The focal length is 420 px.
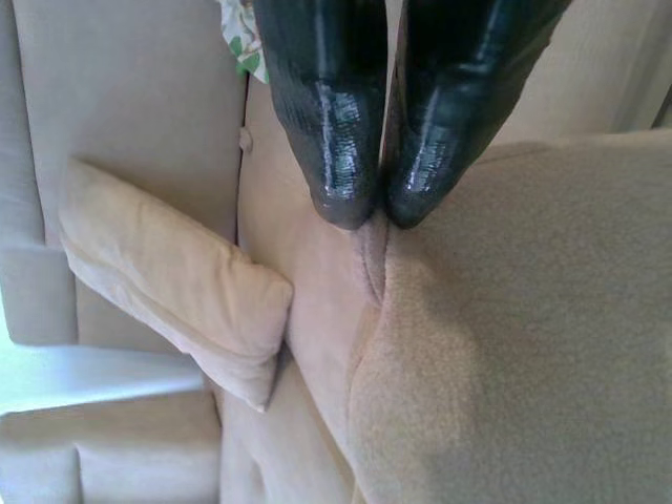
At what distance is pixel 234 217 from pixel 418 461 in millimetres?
868

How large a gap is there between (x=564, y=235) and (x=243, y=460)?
0.990 m

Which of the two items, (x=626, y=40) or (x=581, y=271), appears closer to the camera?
(x=581, y=271)

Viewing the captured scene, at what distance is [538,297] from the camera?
0.349 ft

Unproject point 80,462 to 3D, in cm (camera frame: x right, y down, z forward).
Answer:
(-70.4, 55.8, 116.4)

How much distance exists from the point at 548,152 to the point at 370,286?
6.9 centimetres

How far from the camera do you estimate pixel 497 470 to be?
99mm

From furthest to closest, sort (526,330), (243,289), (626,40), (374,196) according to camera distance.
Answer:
(243,289), (626,40), (526,330), (374,196)

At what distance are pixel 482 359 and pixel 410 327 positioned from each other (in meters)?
0.019

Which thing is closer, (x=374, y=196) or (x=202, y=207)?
(x=374, y=196)

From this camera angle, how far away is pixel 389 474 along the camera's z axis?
0.344 ft

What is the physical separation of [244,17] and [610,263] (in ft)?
2.315

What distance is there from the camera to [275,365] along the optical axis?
721mm

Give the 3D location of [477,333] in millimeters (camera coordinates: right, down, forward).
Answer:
(34, 18, 103)

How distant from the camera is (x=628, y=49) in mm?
270

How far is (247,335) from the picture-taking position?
0.631 m

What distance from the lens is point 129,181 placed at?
0.856m

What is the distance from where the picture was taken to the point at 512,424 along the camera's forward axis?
10.0 cm

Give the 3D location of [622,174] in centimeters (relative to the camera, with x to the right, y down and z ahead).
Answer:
(8.2, -2.4, 12.0)

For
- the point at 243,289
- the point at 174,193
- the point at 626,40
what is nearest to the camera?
the point at 626,40

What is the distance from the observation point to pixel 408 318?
0.334 feet

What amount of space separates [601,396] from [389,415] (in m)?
0.053

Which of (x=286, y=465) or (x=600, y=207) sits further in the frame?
(x=286, y=465)
